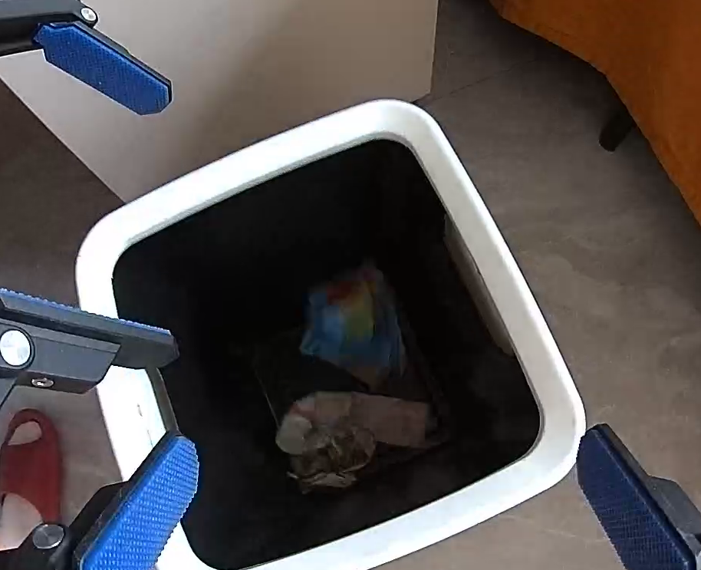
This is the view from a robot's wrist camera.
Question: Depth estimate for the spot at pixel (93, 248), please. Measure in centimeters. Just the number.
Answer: 22.7

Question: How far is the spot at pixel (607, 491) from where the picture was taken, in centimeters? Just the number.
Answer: 8.5

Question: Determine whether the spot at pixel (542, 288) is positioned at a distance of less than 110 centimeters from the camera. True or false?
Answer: true

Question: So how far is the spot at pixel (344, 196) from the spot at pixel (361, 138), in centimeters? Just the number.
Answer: 5.8

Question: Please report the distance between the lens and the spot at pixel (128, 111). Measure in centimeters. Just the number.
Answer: 31.0

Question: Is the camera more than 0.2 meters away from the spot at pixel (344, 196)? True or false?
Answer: true

